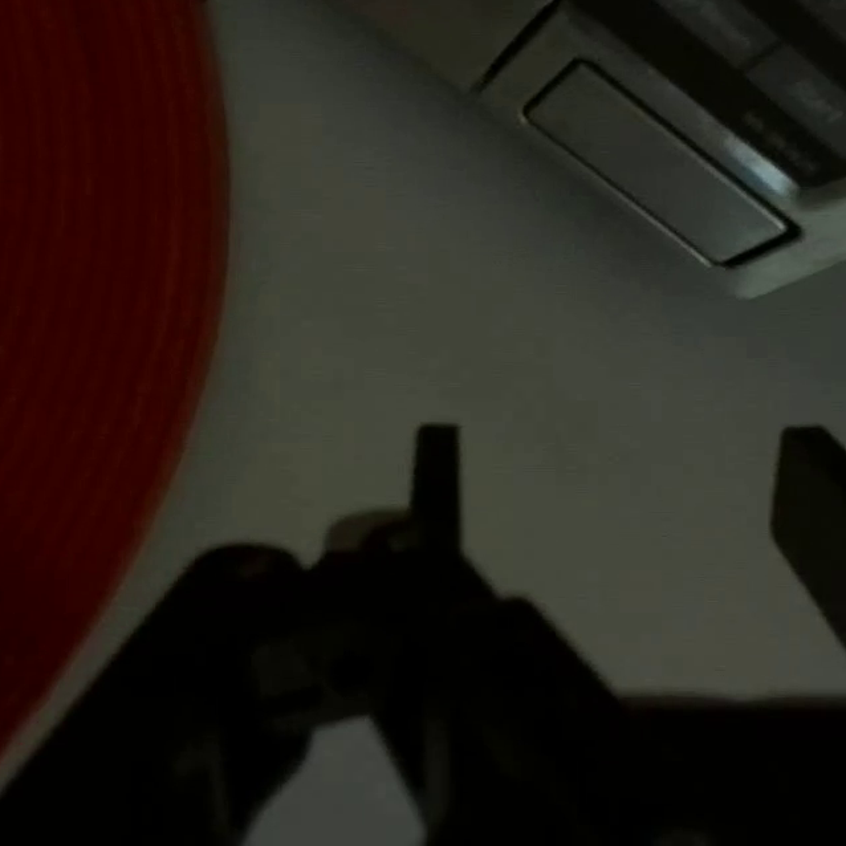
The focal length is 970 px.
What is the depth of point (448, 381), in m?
0.24
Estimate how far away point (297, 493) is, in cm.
21.9
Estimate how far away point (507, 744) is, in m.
0.08
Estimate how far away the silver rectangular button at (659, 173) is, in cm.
22.8
